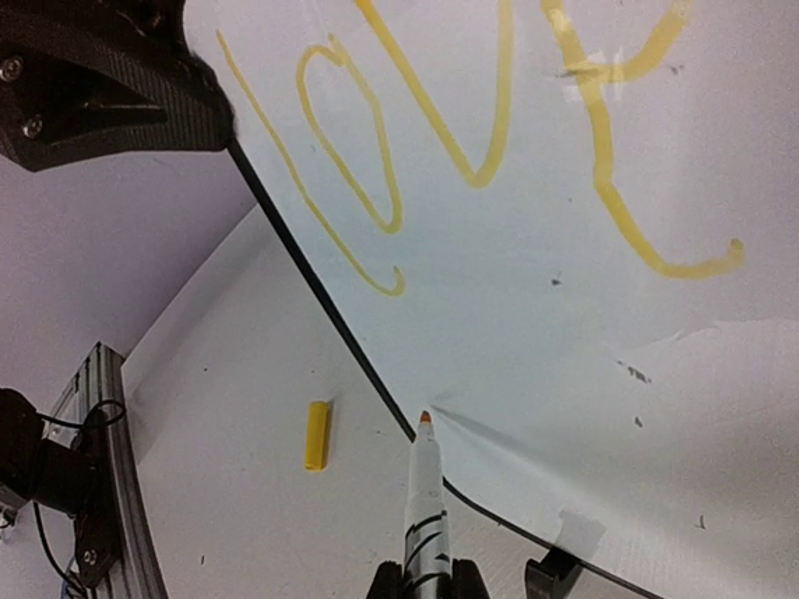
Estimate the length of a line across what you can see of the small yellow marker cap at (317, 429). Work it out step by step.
Physical size ≈ 4.4 cm
Opposite edges: (315, 470), (320, 400)
Size in the image = √((320 - 315)² + (470 - 400)²) = 70 px
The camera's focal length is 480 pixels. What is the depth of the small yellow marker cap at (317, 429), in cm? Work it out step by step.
Distance from the camera = focal length · physical size / size in the image = 480 · 4.4 / 70 = 30.2 cm
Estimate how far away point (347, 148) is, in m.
0.076
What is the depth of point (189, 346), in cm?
43.0
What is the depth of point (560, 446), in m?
0.107
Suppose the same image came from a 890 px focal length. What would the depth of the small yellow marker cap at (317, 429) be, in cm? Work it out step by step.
Distance from the camera = focal length · physical size / size in the image = 890 · 4.4 / 70 = 55.9 cm
